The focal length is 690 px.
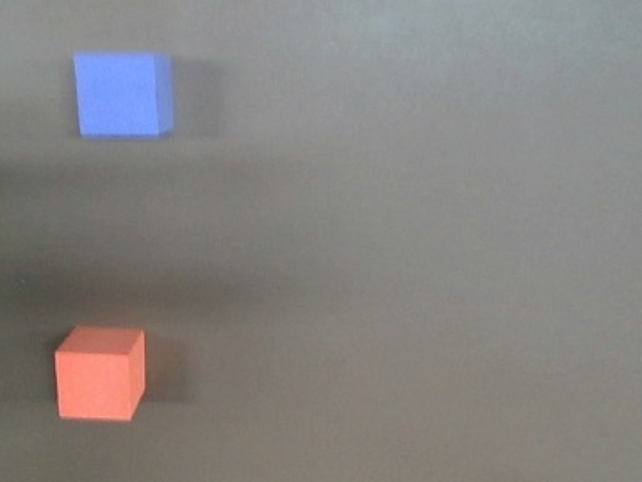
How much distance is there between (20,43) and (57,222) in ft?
0.491

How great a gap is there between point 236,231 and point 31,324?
21.1 centimetres

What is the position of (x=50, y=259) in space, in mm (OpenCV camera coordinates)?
(-240, 17, 609)

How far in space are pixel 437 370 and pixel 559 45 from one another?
29.7cm

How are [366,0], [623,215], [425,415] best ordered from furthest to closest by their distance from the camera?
[425,415], [623,215], [366,0]

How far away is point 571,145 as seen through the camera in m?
0.581

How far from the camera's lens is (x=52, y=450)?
25.90 inches

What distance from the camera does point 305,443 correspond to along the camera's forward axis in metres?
0.653

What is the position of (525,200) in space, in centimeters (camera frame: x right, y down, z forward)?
(17.4, -3.4, 59.3)

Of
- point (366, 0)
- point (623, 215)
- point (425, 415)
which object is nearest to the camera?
point (366, 0)

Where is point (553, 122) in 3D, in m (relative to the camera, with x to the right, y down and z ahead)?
(0.193, -0.098, 0.576)

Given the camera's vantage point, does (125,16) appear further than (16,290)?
No

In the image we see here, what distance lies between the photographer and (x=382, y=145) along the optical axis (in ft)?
1.909

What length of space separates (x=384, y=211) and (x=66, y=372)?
300mm

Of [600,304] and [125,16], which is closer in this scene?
[125,16]

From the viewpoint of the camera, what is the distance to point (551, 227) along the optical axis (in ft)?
1.965

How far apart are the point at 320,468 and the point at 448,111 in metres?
0.354

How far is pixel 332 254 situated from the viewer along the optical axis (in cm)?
60.6

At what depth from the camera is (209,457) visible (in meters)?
0.658

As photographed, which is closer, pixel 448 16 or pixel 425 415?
pixel 448 16

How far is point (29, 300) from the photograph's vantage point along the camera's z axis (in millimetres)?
619

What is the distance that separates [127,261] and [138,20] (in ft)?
0.666

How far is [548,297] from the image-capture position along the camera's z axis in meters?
0.614
